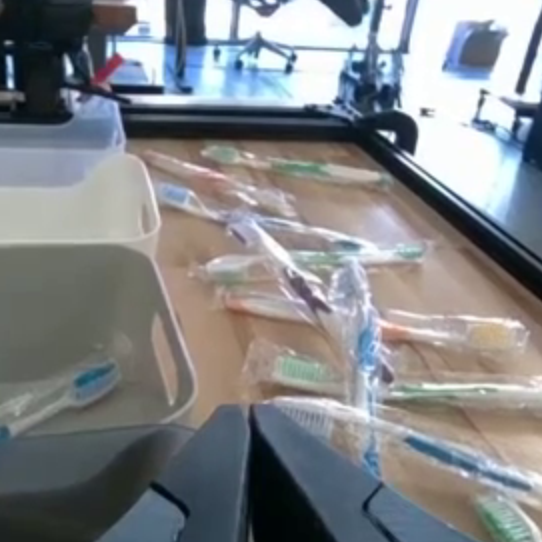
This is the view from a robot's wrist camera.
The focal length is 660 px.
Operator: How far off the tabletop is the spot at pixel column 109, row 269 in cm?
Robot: 7 centimetres
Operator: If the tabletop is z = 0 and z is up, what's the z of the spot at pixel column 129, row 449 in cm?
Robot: 7 centimetres
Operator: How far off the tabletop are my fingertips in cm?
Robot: 15 centimetres
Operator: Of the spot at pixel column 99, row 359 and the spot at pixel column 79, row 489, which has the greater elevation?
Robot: the spot at pixel column 79, row 489
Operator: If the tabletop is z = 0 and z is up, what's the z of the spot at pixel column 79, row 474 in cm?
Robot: 6 centimetres
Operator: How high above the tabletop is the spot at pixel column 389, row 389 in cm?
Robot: 0 centimetres
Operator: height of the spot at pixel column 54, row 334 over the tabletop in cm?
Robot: 3 centimetres
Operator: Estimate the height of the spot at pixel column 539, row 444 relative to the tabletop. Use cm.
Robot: 0 centimetres
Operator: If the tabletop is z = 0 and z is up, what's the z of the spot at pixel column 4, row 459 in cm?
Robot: 7 centimetres
